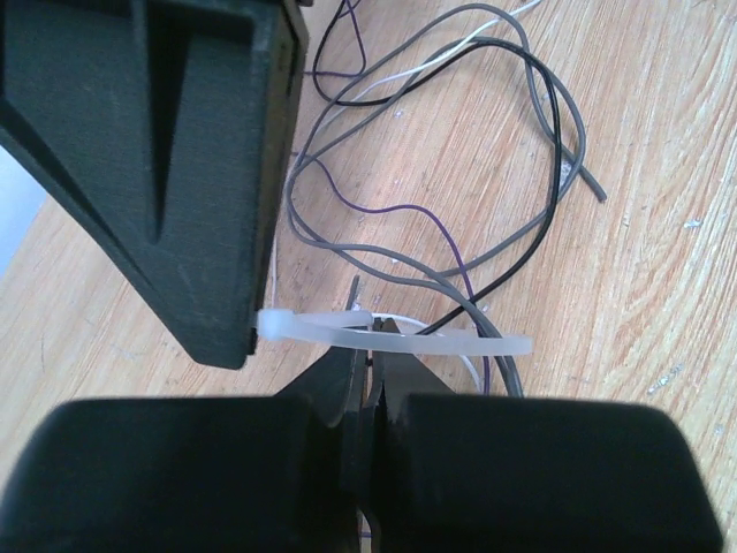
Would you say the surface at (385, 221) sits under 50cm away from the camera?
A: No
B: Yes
B
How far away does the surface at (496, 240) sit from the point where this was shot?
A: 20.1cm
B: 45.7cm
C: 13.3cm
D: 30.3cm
A
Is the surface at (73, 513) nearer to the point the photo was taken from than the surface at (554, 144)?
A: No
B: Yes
B
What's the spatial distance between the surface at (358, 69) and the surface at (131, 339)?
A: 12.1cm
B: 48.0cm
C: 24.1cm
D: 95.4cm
C
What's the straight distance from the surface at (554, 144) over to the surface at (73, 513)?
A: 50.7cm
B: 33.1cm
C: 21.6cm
C
